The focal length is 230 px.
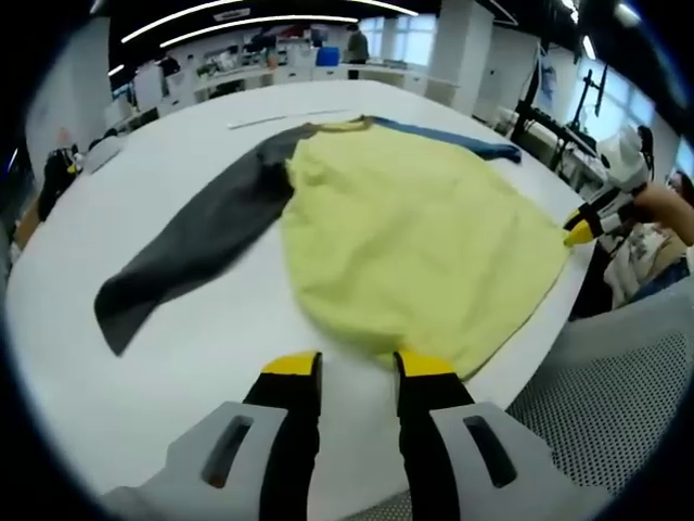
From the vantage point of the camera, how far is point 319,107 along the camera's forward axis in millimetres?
480

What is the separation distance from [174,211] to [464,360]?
32.4 centimetres

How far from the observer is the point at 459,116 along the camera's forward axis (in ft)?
2.013

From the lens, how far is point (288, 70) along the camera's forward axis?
1.755 meters

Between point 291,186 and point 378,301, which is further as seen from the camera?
point 291,186

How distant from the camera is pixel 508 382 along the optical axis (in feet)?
0.397

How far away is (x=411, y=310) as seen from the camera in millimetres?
156

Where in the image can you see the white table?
[130,423]

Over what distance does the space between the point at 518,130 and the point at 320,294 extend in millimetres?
962

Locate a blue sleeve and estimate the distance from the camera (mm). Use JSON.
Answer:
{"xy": [455, 136], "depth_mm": 423}

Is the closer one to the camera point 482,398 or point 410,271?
point 482,398

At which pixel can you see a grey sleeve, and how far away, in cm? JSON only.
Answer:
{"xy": [190, 244], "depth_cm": 17.0}

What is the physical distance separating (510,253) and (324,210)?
0.650ft

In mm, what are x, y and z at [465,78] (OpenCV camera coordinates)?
(1902, -3084, 2757)

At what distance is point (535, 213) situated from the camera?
0.878 ft

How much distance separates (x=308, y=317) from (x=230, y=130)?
1.459ft

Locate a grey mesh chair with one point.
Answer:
(607,413)

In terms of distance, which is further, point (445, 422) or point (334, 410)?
point (334, 410)

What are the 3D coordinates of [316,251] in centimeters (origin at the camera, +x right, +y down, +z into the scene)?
(-3.2, -0.4, 18.4)

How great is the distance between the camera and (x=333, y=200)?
0.749 ft

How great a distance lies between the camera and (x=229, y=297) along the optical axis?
149mm
